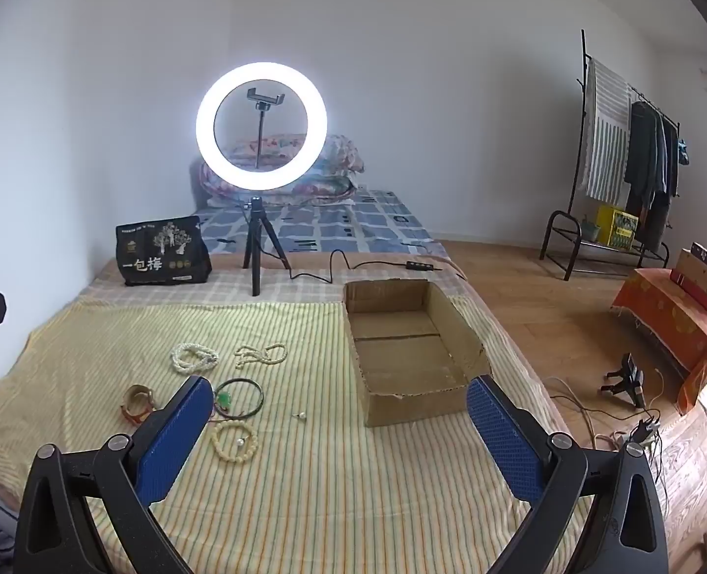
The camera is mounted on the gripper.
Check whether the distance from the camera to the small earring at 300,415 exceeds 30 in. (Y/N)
N

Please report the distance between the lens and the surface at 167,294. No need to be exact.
0.57 m

